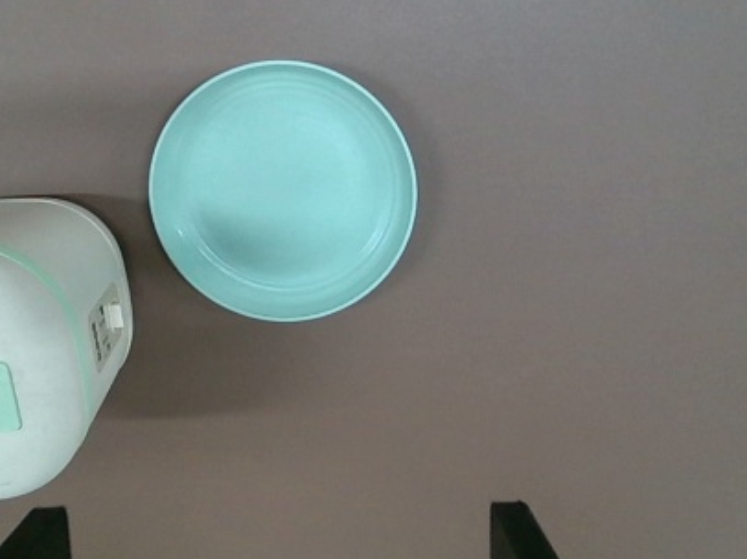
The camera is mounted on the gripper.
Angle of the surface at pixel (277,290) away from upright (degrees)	63
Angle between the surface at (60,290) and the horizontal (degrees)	90
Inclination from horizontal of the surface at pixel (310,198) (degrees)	0
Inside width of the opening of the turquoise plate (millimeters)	186
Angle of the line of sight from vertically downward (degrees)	20
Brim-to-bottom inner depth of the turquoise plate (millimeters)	17
